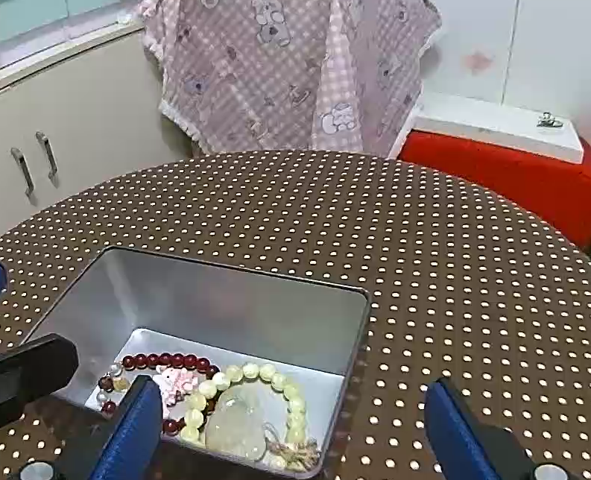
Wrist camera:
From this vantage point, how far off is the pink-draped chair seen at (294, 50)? It's about 0.951 meters away.
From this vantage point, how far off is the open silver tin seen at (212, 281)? It's about 0.224 meters away.
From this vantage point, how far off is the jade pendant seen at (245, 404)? It's about 0.220 meters away.
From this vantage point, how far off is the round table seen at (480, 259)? It's about 0.317 meters away.
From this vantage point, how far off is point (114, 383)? It's about 0.236 meters away.
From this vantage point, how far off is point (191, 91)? It's about 1.112 meters away.
